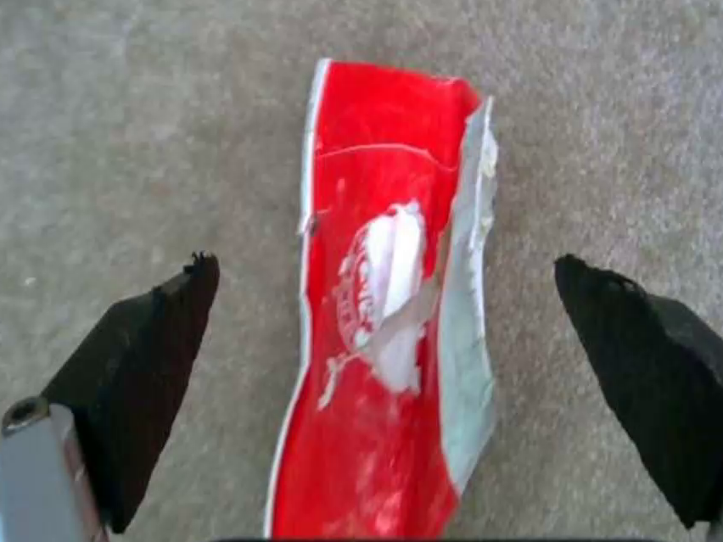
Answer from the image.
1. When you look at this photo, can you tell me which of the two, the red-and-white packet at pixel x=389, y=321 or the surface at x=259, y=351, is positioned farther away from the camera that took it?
surface at x=259, y=351
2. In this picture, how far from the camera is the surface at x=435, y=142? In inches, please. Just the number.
6.4
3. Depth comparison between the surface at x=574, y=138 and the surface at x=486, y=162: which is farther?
surface at x=574, y=138
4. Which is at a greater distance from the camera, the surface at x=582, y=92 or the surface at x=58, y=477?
surface at x=582, y=92
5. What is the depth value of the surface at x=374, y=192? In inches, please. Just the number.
6.4
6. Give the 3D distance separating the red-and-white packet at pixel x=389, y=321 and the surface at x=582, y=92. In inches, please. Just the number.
5.3
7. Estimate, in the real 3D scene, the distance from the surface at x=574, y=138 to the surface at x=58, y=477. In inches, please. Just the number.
8.4
